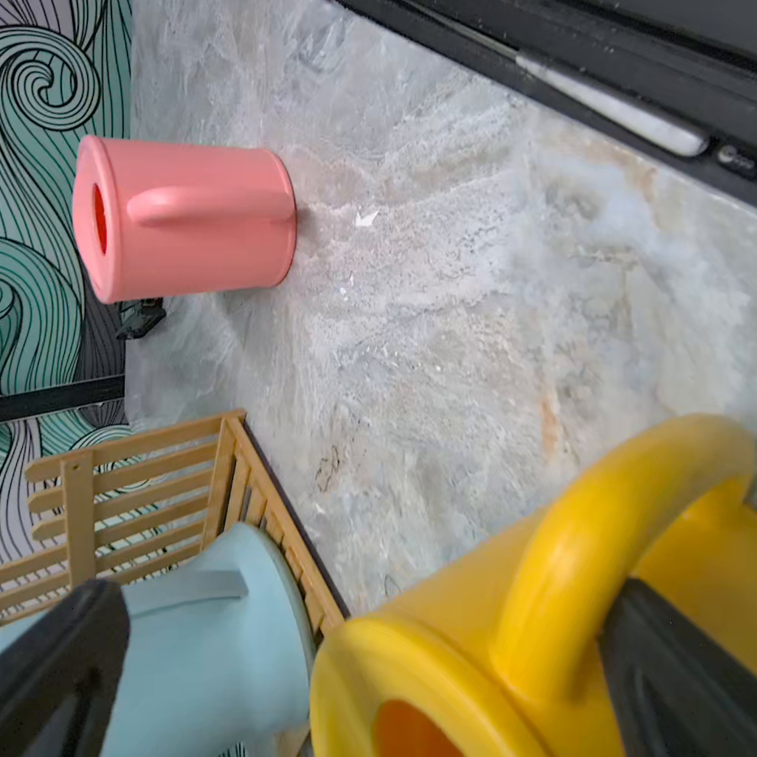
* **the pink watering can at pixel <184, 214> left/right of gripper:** left
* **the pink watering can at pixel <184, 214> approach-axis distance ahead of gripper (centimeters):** 20.1
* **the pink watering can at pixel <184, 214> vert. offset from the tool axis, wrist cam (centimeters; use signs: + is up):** 1.6
